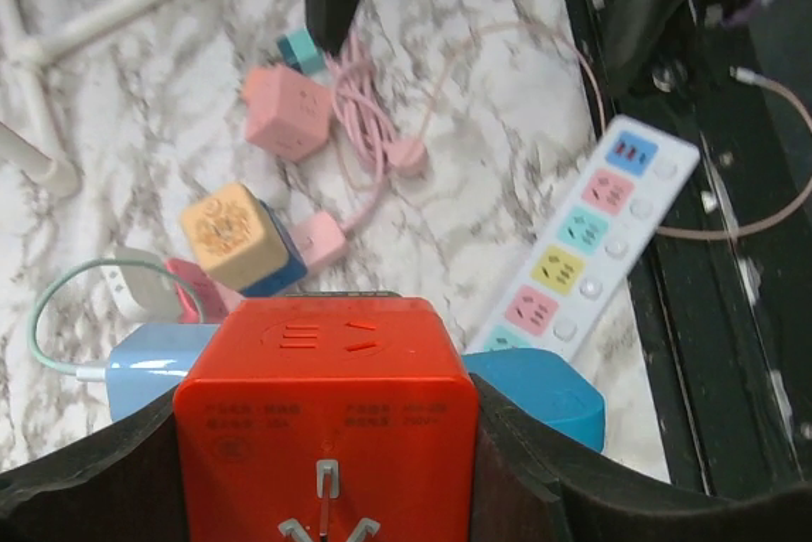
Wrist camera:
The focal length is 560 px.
the yellow cube aperture needed - 60 mm.
farthest of the yellow cube and the plug at [326, 411] - The yellow cube.
dist the plug at [326, 411] to the yellow cube at [238, 246] - 310 mm.
